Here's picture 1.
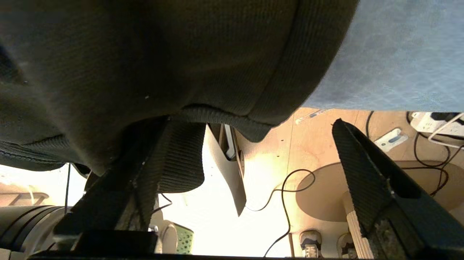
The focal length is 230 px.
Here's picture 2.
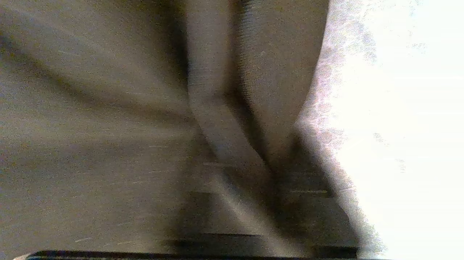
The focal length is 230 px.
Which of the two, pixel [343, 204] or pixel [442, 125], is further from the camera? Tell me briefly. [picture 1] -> Comparing pixel [343, 204] with pixel [442, 125], the object at greater depth is pixel [343, 204].
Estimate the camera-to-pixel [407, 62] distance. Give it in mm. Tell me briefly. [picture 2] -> The estimated depth of pixel [407, 62] from the camera is 98 mm.
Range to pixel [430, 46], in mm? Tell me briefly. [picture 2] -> The range from the camera to pixel [430, 46] is 95 mm.
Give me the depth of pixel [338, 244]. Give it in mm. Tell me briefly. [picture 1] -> Pixel [338, 244] appears at a camera distance of 928 mm.
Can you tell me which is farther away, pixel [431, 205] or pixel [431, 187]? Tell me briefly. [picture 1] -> When pixel [431, 205] and pixel [431, 187] are compared by camera distance, the farther is pixel [431, 187].
